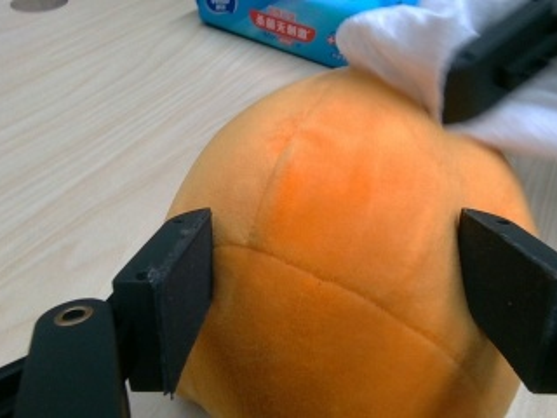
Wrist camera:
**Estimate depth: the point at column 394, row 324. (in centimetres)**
8 cm

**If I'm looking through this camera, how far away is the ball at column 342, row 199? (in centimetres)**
8 cm

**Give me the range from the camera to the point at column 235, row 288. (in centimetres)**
9 cm

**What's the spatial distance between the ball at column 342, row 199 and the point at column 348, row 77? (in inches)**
2 in

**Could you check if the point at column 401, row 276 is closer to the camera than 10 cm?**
yes

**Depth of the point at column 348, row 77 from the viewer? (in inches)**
4 in

